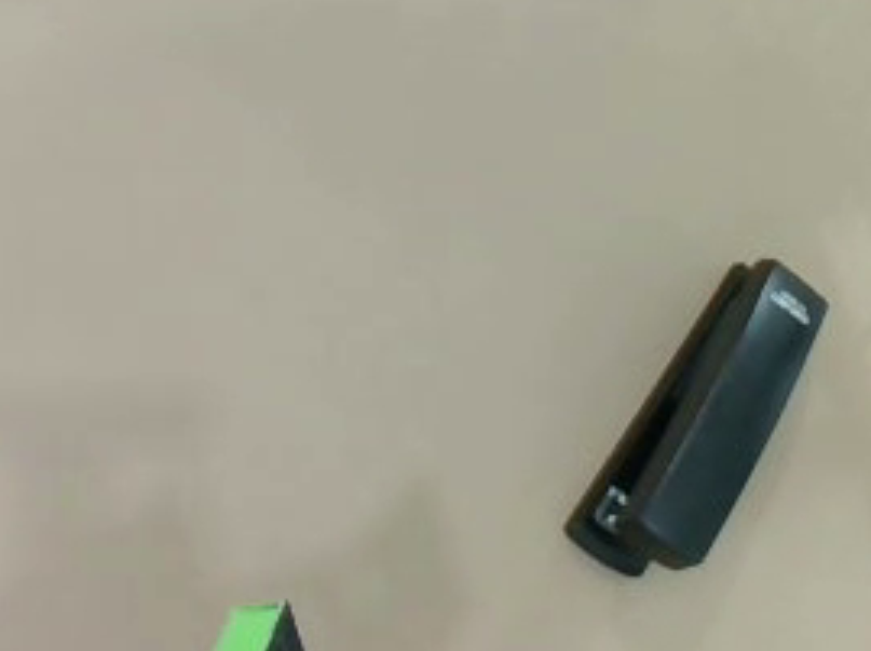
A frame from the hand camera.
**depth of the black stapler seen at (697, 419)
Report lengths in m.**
Estimated at 0.38 m.

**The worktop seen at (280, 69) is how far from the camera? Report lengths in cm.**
About 40 cm.

